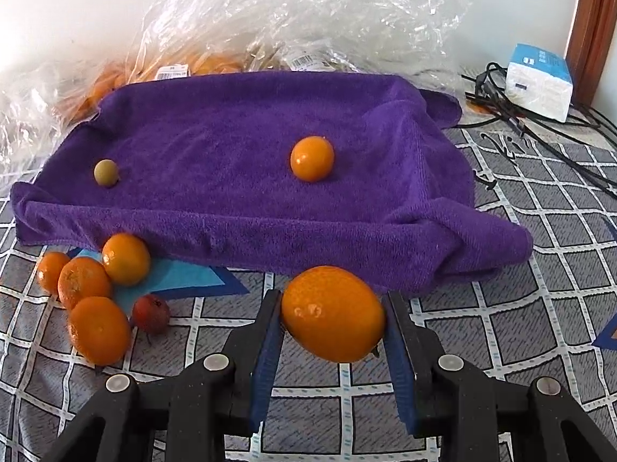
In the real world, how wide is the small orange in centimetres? 3.2 cm
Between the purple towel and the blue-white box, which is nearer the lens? The purple towel
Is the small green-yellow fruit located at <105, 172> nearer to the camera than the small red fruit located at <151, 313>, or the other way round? The small red fruit
